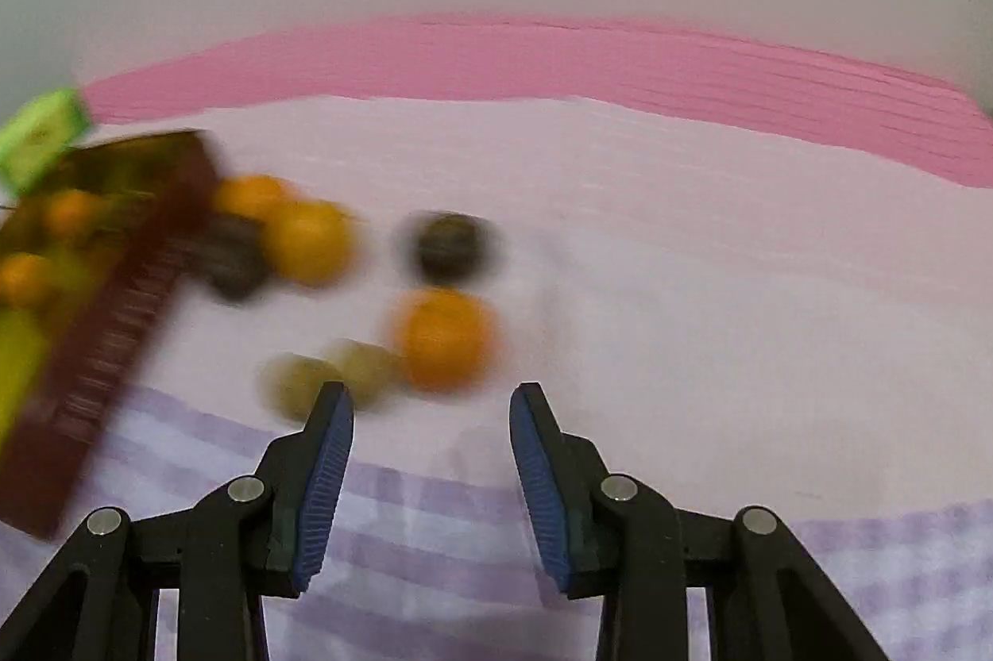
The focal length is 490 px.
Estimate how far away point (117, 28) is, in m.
0.494
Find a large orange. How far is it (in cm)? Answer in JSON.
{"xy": [254, 195], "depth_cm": 24.0}
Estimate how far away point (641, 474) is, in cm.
14.5
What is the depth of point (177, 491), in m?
0.164
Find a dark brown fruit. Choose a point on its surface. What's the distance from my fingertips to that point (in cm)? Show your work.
Where the fingertips would meet: at (433, 406), depth ≈ 12.9 cm
Dark brown fruit: at (453, 245), depth ≈ 20.7 cm
Forward = object depth - fingertip depth = 20.7 - 12.9 = 7.8 cm
Right of the fingertips ≈ 0.9 cm
Down from the fingertips ≈ -4.7 cm
Distance = √(forward² + right² + down²) = √(7.8² + 0.9² + (-4.7)²) = 9.2 cm
